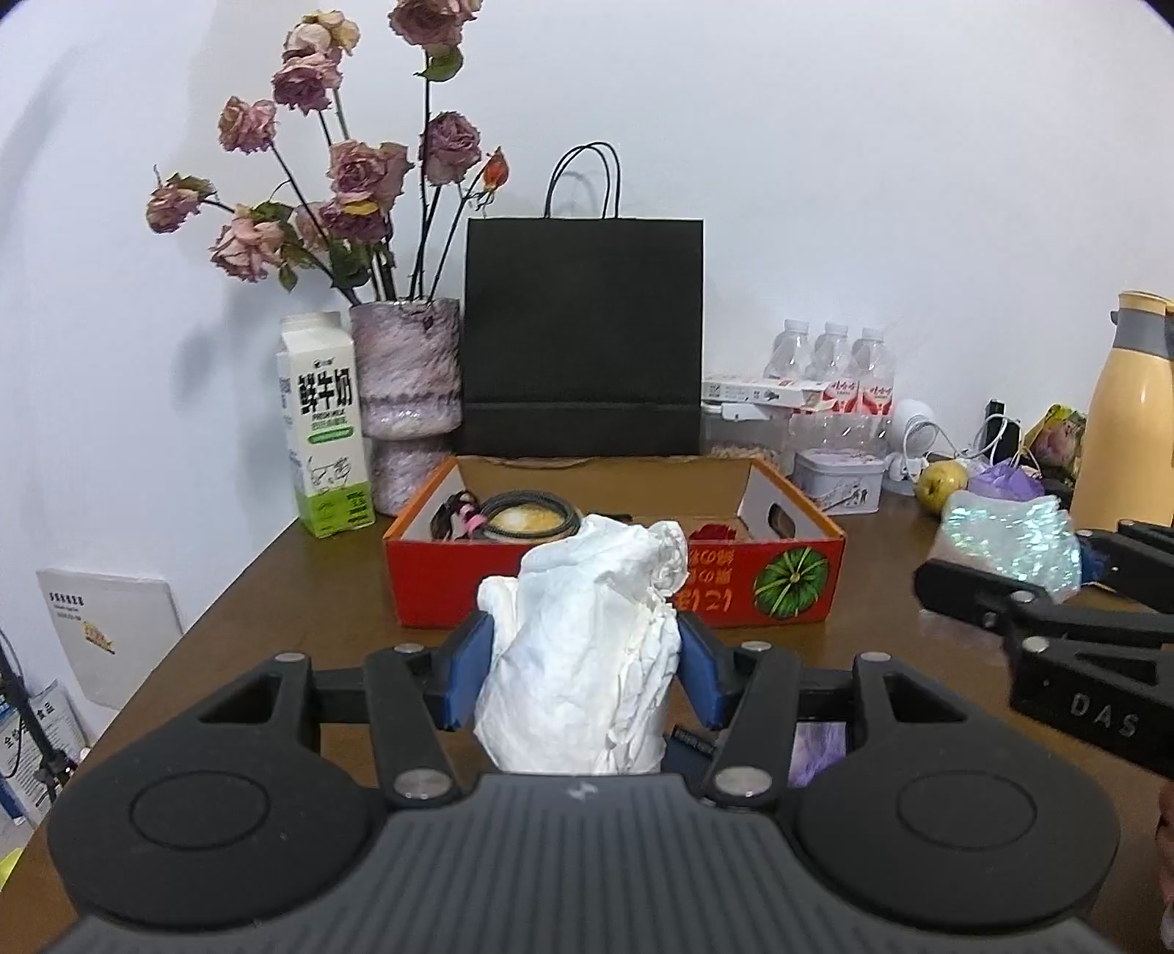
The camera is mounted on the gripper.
- Would taping a card over the left half of the image leave the cardboard box near [764, 577] mostly uncovered?
- yes
- If the image were flipped top to bottom before planning, on which side, right or left, would the cardboard box near [764, 577] appear?
- right
